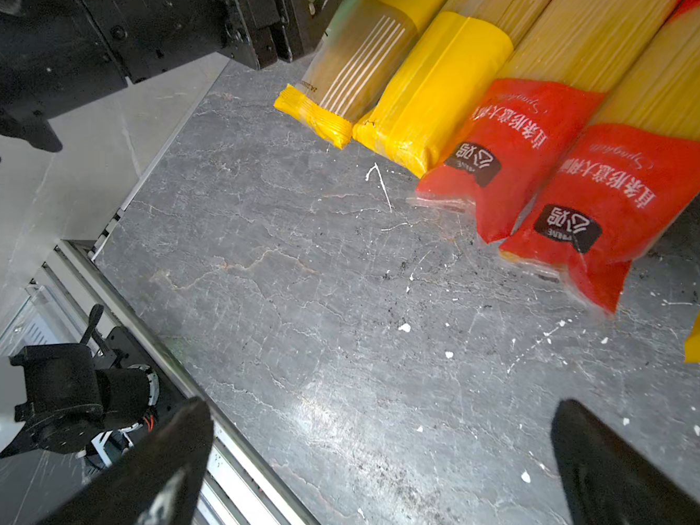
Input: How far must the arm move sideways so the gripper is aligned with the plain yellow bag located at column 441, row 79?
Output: 0.040 meters right.
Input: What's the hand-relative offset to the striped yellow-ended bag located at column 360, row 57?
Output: 0.026 meters left / 0.065 meters up / 0.269 meters forward.
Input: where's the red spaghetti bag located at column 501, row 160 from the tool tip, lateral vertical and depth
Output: 0.072 meters right / 0.015 meters up / 0.157 meters forward.
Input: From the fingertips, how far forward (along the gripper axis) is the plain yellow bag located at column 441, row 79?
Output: Approx. 0.228 meters.
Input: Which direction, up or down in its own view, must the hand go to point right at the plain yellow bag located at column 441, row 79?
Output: Up.
